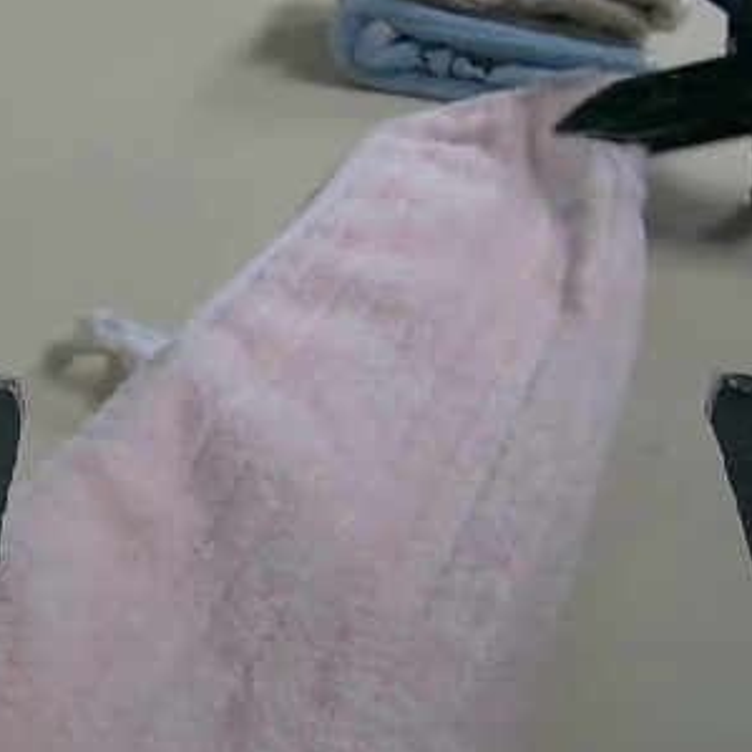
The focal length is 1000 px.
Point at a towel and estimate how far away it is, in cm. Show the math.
Location: (282, 582)
Edges: (62, 453), (565, 590)
Span in pixels = √((565 − 62)² + (590 − 453)²) = 521 px
True span ≈ 11.6 cm
Distance from the camera = focal length × true span ÷ span in pixels = 1000 × 11.6 ÷ 521 = 22.3 cm
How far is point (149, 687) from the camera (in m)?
0.183
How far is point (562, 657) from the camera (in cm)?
20.0
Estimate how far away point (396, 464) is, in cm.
24.5
